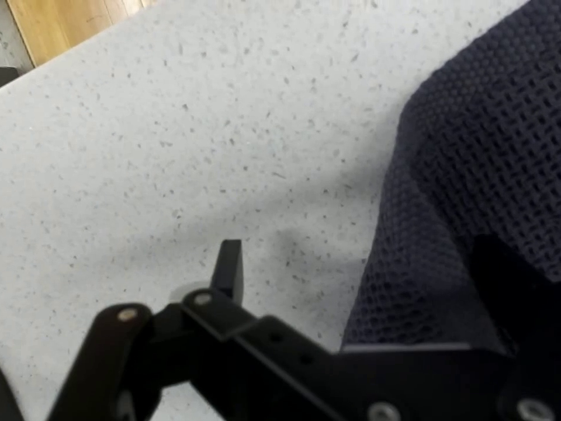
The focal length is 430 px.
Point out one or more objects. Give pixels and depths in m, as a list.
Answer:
- towel [542, 146]: 0.148 m

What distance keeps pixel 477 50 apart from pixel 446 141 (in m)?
0.03

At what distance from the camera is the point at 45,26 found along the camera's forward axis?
4.308 ft

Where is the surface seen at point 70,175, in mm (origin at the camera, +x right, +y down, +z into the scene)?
(-119, -20, 240)

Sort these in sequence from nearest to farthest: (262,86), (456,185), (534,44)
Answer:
(534,44) → (456,185) → (262,86)

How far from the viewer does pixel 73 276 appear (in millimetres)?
265

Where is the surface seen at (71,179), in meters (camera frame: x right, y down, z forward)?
(-0.118, -0.017, 0.241)

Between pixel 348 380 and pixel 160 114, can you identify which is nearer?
pixel 348 380

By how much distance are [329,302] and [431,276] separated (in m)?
0.07

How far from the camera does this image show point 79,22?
126.0cm

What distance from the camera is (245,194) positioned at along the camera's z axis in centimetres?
20.2

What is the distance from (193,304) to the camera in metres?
0.11

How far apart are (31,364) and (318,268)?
0.24 meters

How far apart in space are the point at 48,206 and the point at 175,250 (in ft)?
0.30

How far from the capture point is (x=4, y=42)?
1.39m

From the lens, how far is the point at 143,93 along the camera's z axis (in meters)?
0.21

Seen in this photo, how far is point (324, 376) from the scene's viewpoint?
3.10 inches

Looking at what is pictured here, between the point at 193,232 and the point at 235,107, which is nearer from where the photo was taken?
the point at 235,107
